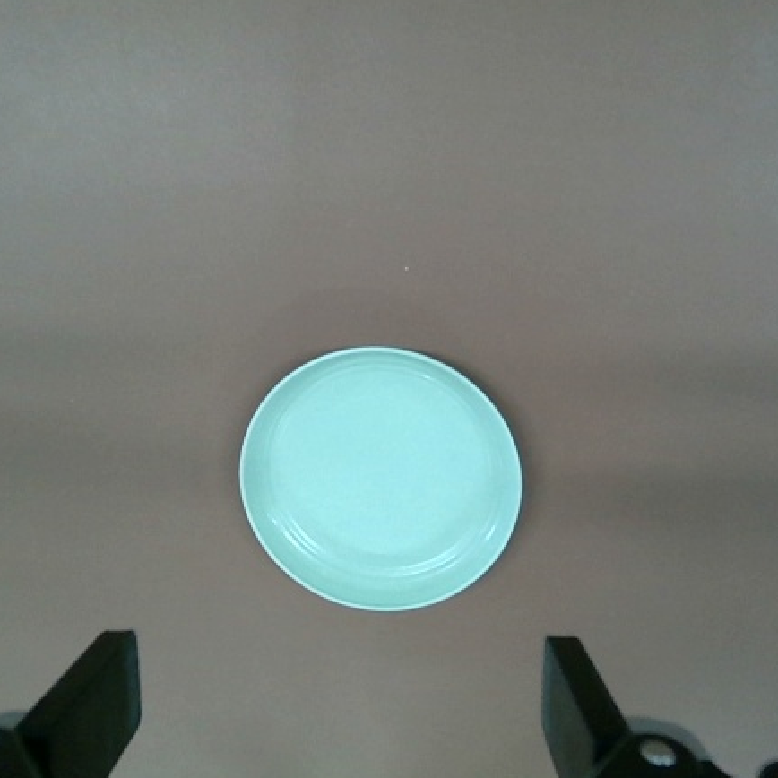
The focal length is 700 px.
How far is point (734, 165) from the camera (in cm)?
42.9
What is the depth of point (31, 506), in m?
0.547
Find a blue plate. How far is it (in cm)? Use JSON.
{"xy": [382, 463], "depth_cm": 50.2}
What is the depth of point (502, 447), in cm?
47.4
